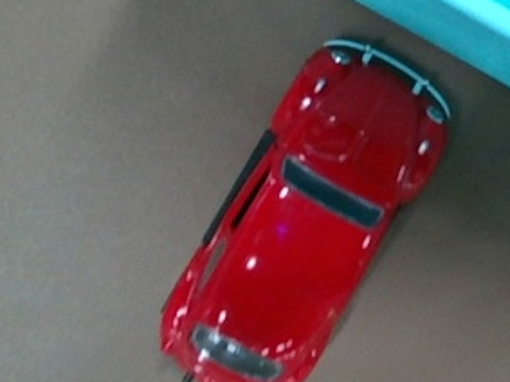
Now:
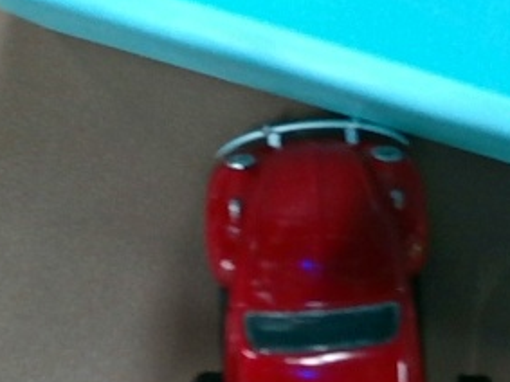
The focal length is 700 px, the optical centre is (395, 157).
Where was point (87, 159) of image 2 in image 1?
[210, 24]
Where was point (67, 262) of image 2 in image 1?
[180, 99]
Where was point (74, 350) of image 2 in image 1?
[173, 167]
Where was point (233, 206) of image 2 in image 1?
[319, 83]
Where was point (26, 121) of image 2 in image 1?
out of view
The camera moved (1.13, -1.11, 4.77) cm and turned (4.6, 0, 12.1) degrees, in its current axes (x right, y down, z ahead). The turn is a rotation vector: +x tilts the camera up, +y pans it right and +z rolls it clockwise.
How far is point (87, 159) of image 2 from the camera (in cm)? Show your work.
Same point in image 1: (210, 24)
Lens distortion: small
Corrected for the turn = (210, 24) rotated by (-4.6, 0, -12.1) degrees = (194, 122)
Parallax in x = 194 - 87 = 107 px
Pixels from centre = 194 - 395 = -201 px
Depth = (focal length * move right - pixels from centre * move ahead) / parallax = (700 * 1.13 - (-201) * 4.77) / 107 = (791 - (-958.77)) / 107 = 1749.77 / 107 = 16.4 cm
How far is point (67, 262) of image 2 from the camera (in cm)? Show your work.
Same point in image 1: (180, 99)
Lens distortion: small
Corrected for the turn = (180, 99) rotated by (-4.6, 0, -12.1) degrees = (179, 201)
Parallax in x = 179 - 67 = 112 px
Pixels from centre = 179 - 395 = -216 px
Depth = (focal length * move right - pixels from centre * move ahead) / parallax = (700 * 1.13 - (-216) * 4.77) / 112 = (791 - (-1030.32)) / 112 = 1821.32 / 112 = 16.3 cm
